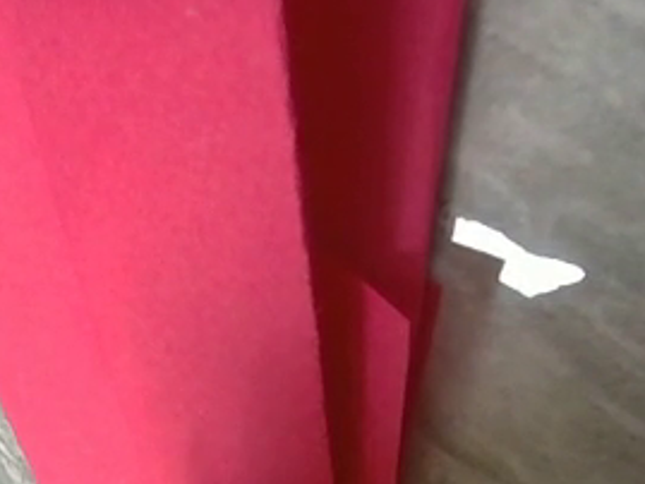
Operator: Tell me which of the surface at (x=396, y=468) and the surface at (x=32, y=430) sits nearer to the lens.
Robot: surface at (x=396, y=468)
Operator: Could you estimate how far the surface at (x=233, y=473) is from the camera? (in centimeters) Number only.
Robot: 8
Operator: For the log: distance between the surface at (x=305, y=144) and the surface at (x=32, y=430)? (in centimeters) Number only.
Robot: 6
Operator: In this picture, how far from the camera is the surface at (x=264, y=271)? (in centimeters) Number only.
Robot: 7
Operator: What distance separates the surface at (x=305, y=144) from the camera? (in centimeters) Number only.
Robot: 7
Operator: How far off is the surface at (x=15, y=29) from whoever took this picture? (in centimeters) Number only.
Robot: 8
